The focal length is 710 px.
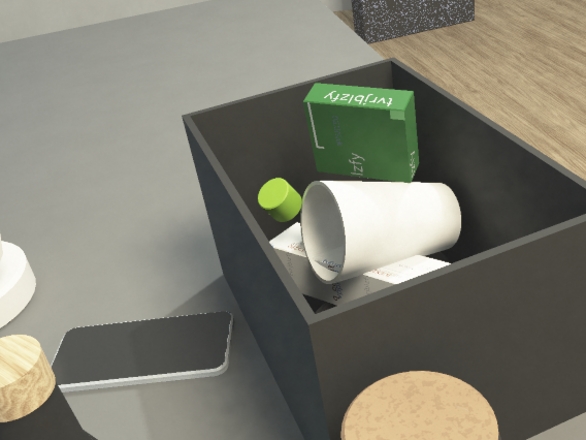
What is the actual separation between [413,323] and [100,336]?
0.344m

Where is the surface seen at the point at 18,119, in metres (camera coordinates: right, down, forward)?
(-0.416, -0.153, 1.110)

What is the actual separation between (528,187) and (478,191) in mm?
75

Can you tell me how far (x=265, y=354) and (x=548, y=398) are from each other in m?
0.222

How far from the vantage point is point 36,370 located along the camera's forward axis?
0.910ft

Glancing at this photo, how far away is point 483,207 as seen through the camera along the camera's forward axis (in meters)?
0.559

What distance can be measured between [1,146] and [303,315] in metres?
0.800

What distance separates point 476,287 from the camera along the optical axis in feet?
1.284

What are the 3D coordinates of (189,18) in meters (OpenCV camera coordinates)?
(-0.205, -0.400, 1.430)

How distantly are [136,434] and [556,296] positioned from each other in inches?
12.79

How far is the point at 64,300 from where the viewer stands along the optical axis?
70.3 cm

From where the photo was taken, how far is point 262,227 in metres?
0.680

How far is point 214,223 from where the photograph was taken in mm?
632

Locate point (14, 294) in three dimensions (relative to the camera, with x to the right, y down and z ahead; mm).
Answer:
(-259, 70, 684)

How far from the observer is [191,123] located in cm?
58.9

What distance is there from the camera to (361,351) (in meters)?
0.384

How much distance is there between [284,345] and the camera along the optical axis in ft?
1.520
